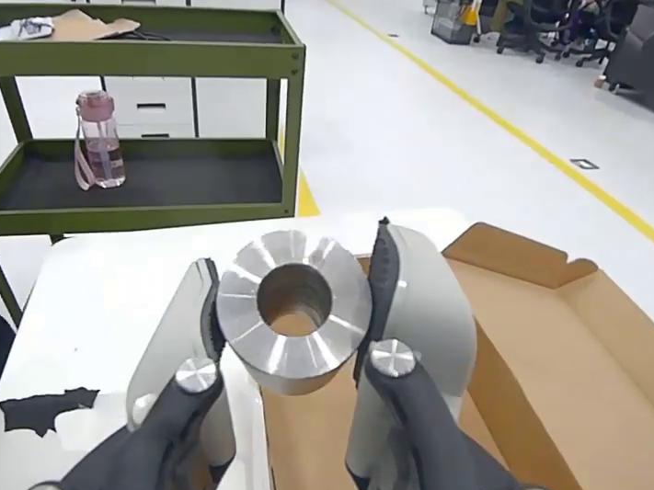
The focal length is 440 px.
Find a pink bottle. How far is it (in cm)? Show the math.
Location: (101, 163)
Edges: (101, 90), (101, 187)
Span in the image = 187 - 90 = 97 px
Physical span ≈ 22.3 cm
Depth = focal length · physical span / span in the image = 440 · 22.3 / 97 = 101.2 cm
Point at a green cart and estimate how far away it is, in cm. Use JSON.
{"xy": [179, 179], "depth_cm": 106.7}
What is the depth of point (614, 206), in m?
1.80
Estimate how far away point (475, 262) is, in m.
0.50
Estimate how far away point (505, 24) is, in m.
3.75
